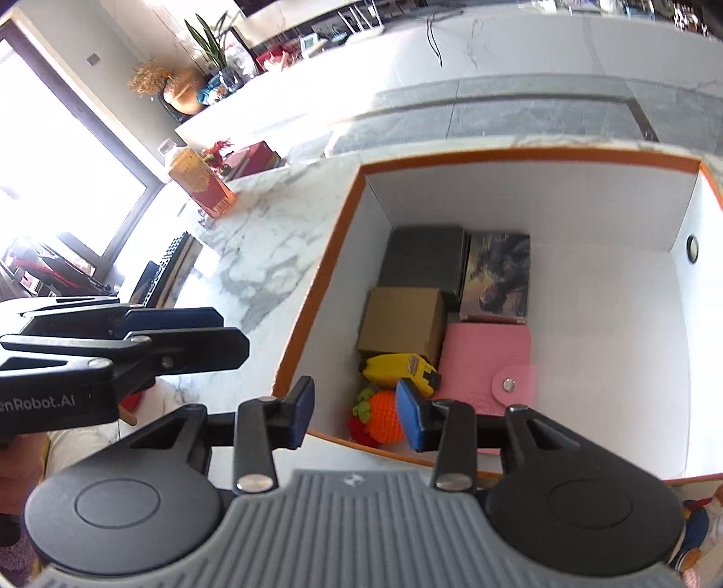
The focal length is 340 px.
> Estimate how far from the lens the fruit at (x=384, y=416) is. Report lengths in inches. Digits only.
9.1
> If I'm looking through this camera, how far away is the box floor at (x=601, y=339), in inches? Digits only.
8.7
> closer to camera: the spot at pixel (x=401, y=83) or the spot at pixel (x=539, y=55)?
spot at pixel (x=539, y=55)
> Please report how much more distance separates the camera from the spot at pixel (x=305, y=106) than from the spot at pixel (x=592, y=395). Report lengths in inches. Digits only.
57.4
